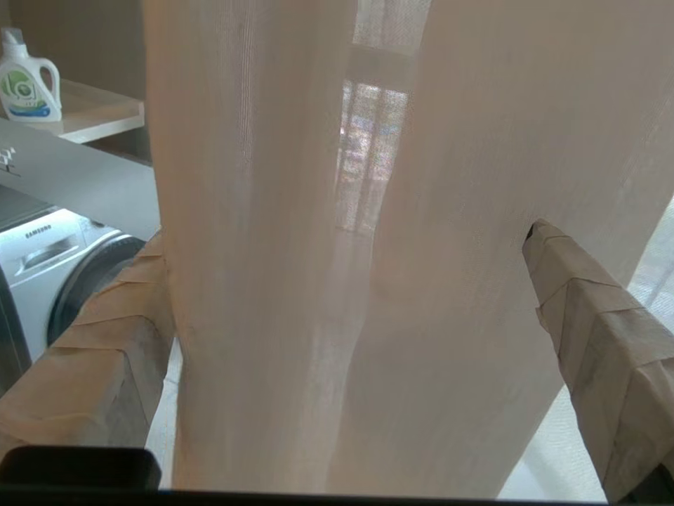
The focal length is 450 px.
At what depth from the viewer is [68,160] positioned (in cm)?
38.8

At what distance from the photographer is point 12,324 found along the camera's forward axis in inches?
43.36

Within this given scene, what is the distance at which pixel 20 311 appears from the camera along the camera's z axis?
3.583ft

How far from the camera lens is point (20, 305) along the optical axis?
3.555 feet
